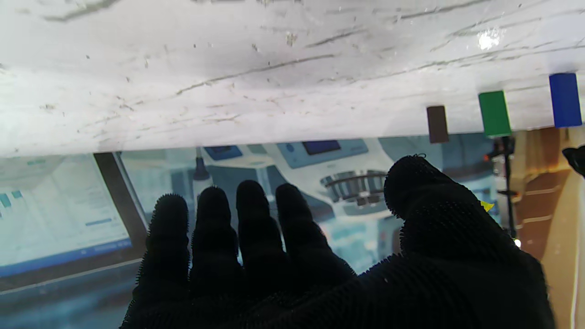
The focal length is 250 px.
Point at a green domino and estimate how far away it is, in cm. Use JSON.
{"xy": [492, 99], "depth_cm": 24.0}
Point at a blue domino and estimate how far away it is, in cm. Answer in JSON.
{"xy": [563, 80], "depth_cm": 19.6}
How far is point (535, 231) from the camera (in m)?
1.161
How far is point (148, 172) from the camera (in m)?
0.587
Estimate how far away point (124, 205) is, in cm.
55.4
